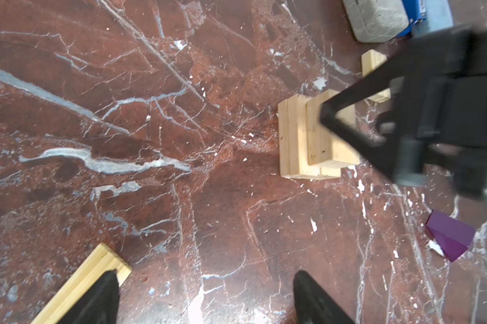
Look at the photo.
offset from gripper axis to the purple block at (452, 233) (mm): right: 300 / down: 123
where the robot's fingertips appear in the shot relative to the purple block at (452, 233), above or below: below
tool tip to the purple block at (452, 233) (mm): 357
